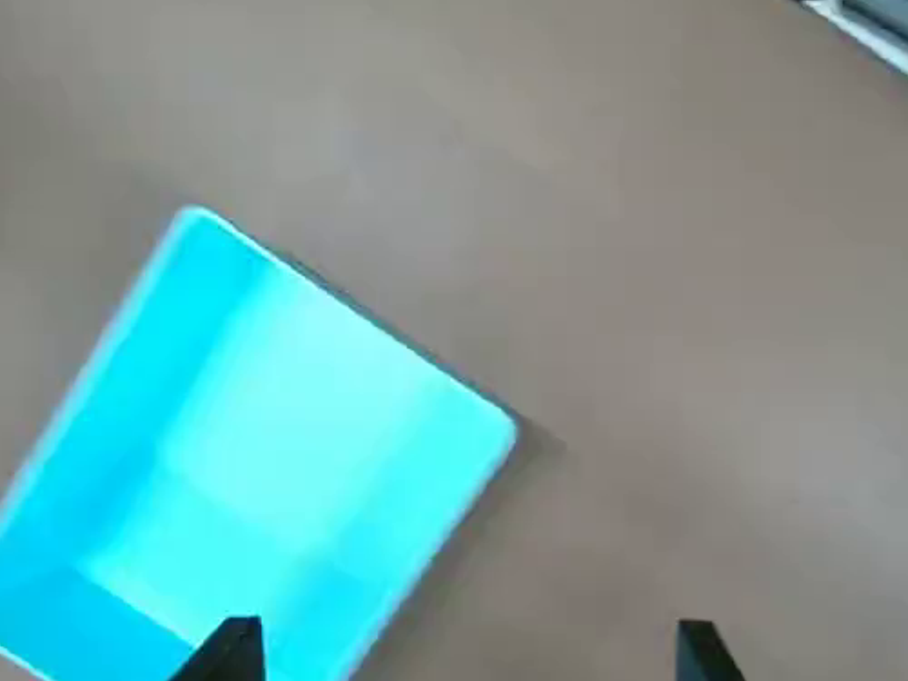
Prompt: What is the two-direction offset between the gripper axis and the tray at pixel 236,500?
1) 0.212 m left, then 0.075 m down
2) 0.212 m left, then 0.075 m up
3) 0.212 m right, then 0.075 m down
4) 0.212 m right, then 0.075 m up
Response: 1

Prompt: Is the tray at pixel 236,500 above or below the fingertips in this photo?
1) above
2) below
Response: 1

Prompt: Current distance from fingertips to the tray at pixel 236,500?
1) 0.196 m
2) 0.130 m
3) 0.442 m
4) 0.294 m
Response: 3

